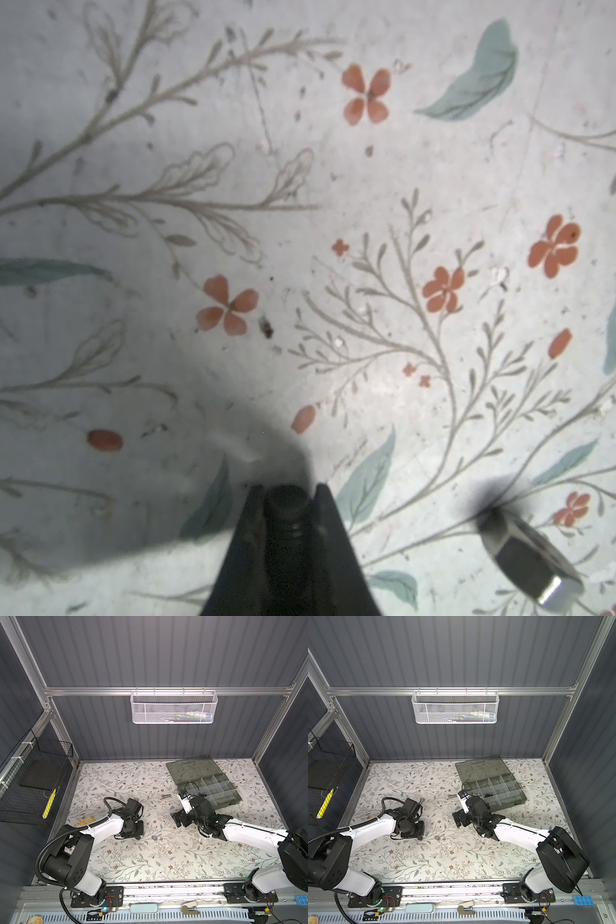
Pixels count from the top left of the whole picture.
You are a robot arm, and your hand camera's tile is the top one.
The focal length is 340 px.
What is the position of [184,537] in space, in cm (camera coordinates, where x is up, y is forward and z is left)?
(-5.9, 9.3, 3.4)

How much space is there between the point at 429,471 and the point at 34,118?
0.130m

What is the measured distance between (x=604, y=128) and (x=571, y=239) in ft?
0.090

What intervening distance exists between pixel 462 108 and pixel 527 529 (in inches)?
4.83

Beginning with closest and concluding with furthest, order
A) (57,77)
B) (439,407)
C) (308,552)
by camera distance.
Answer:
(57,77), (308,552), (439,407)

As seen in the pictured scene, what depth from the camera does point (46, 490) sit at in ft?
0.261

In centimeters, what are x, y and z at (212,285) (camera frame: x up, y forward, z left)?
(0.5, 7.9, 2.2)

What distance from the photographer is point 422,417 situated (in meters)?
0.105

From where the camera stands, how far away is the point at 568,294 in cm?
10.8

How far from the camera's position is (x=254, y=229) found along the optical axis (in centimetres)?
7.8

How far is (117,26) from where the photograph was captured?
0.063m

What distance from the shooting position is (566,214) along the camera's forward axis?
0.101 metres

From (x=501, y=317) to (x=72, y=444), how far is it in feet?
0.386

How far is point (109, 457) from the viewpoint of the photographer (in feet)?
0.269

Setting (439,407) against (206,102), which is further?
(439,407)

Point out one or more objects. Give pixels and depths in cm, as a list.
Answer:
- silver hexagonal metal nut (532, 560): 10.5 cm
- floral mat (114, 268): 7.2 cm
- short black threaded screw (286, 515): 8.1 cm

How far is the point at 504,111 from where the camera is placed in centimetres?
8.9

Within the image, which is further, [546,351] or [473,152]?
[546,351]
